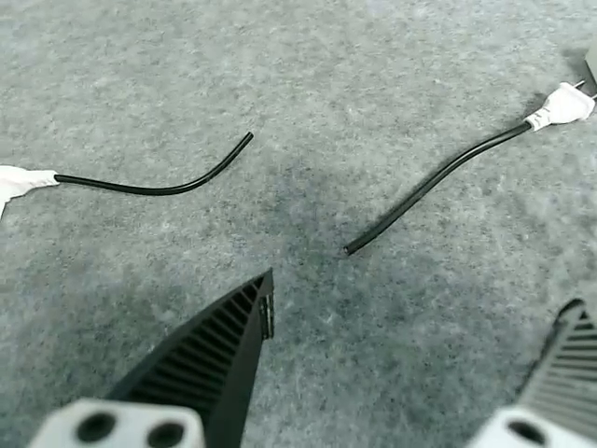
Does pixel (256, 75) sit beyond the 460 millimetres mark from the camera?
No
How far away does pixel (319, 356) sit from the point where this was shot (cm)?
19.2
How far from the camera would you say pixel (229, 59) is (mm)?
302
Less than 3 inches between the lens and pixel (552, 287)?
No
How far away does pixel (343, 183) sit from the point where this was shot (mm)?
238
